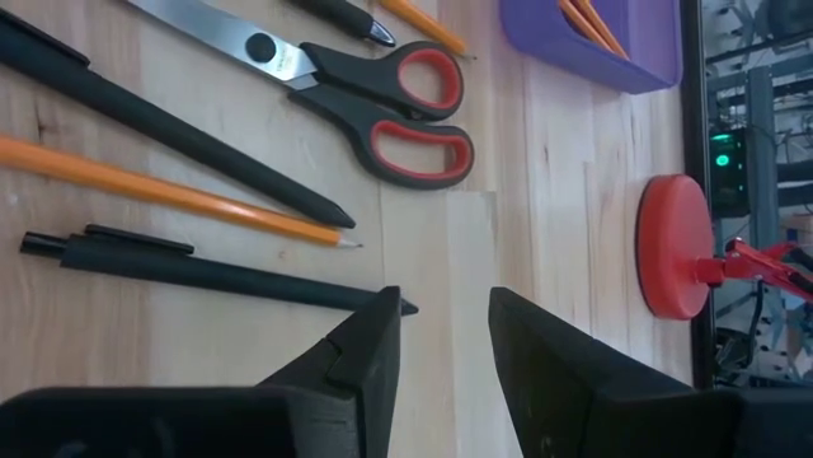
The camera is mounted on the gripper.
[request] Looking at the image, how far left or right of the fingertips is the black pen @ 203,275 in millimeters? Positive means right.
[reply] -80
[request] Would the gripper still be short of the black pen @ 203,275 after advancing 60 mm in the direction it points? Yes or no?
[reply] no
